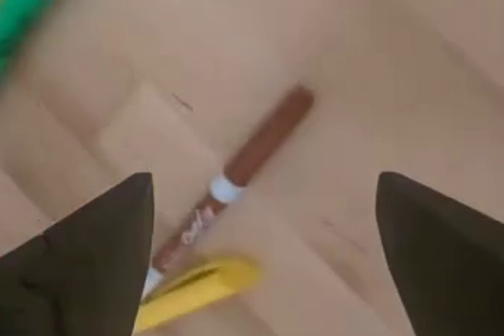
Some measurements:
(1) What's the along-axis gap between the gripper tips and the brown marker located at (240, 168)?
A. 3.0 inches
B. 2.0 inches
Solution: A
